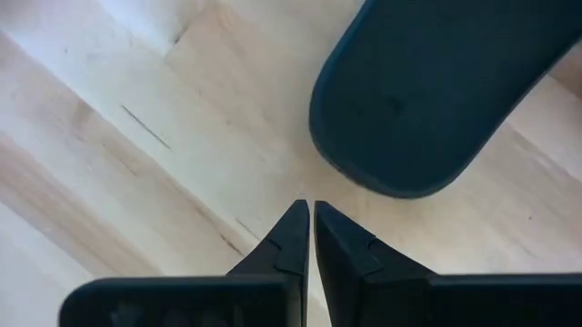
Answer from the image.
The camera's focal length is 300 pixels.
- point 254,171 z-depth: 15.6cm
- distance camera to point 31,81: 16.3cm
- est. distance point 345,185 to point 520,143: 9.1cm
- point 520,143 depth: 14.8cm
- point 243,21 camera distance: 15.5cm
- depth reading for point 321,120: 15.0cm
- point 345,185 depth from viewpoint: 15.4cm
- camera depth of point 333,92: 14.9cm
